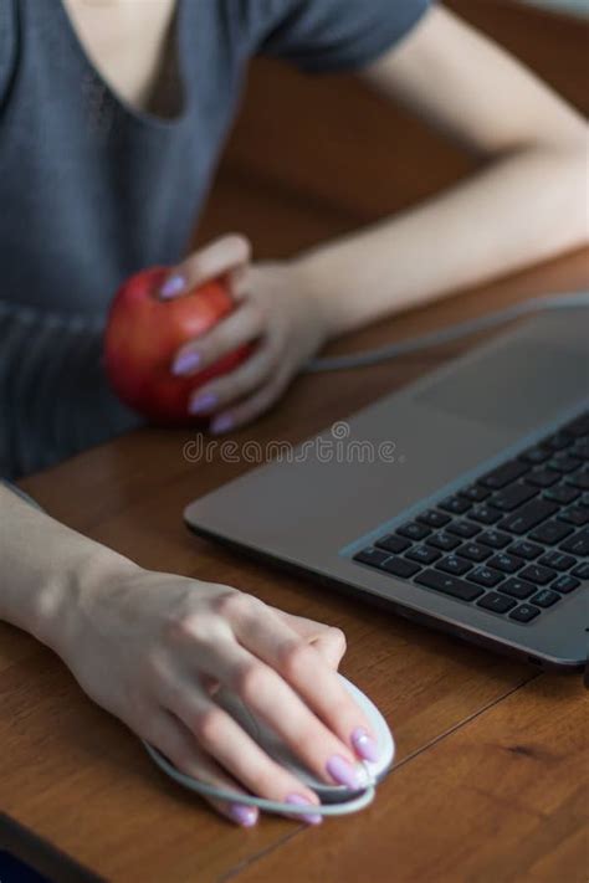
approx. length of the keyboard key near (449,585) (cm): 3.0
true width of the red apple near (160,343) (cm): 8.0
the keyboard key near (449,585) distance from the white mouse near (293,761) (cm): 13.9
the white mouse near (293,761) real width (cm): 5.8
